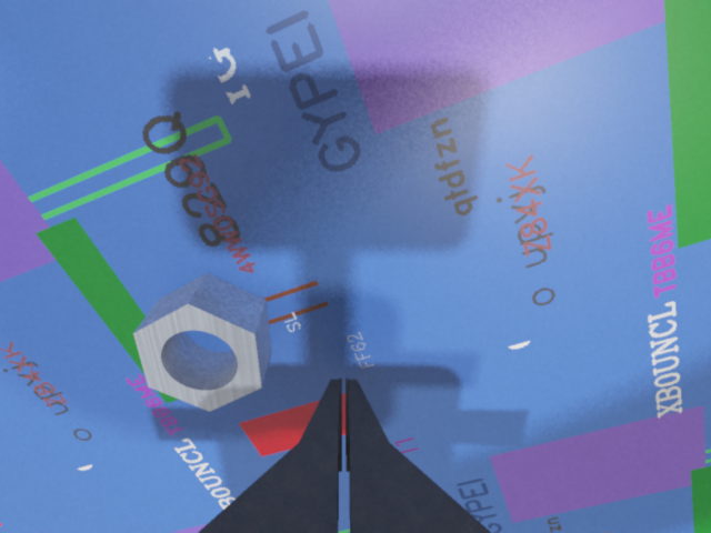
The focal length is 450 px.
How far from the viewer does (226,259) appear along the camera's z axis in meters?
0.12

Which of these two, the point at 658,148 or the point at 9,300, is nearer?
the point at 658,148

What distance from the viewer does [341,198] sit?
0.382 ft

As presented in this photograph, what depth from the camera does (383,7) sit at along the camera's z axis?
0.10 meters

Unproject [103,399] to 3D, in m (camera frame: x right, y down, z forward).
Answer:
(-0.085, 0.045, 0.149)

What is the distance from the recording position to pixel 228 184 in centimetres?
11.5

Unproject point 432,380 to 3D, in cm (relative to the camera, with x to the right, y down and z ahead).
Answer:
(2.5, 3.7, 14.5)

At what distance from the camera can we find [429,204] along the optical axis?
4.62 inches

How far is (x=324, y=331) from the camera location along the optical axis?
0.14 meters

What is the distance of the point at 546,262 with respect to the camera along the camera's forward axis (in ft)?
0.41

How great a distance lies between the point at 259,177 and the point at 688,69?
0.337 feet

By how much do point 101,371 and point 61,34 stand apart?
99mm

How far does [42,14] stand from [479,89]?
9.9 cm

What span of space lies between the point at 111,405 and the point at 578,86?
168 millimetres

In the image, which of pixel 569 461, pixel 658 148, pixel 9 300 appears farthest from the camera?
pixel 569 461

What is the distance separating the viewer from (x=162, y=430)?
156mm
